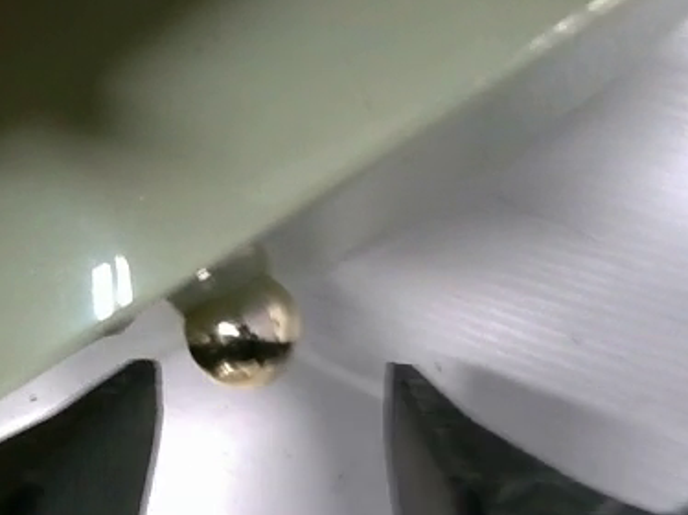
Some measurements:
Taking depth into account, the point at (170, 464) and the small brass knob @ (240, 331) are one hundred eight millimetres apart.
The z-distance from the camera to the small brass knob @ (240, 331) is one hundred forty millimetres.
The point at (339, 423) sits two hundred millimetres from the camera.
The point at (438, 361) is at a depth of one hundred eighty-six millimetres.
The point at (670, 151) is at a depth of one hundred fifty-nine millimetres.
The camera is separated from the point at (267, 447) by two hundred eleven millimetres.
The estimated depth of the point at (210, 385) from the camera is two hundred seventeen millimetres.
